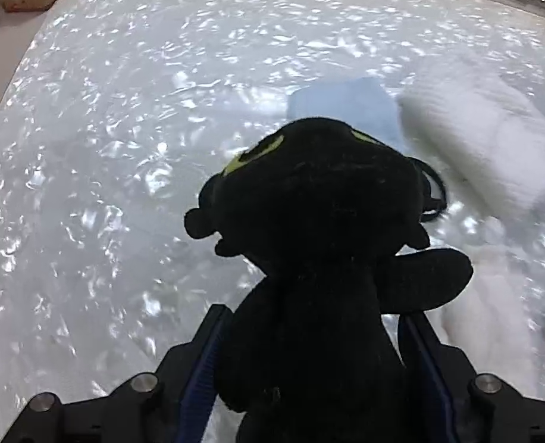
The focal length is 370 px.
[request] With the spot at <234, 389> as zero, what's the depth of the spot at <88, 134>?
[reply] The spot at <88, 134> is 14.1 cm farther back.
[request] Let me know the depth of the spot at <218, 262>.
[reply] The depth is 20.5 cm.
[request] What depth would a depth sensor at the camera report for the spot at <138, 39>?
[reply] Close to 28.5 cm.
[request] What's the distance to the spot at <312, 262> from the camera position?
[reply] 10.2 cm from the camera.
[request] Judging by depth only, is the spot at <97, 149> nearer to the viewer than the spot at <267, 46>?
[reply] yep
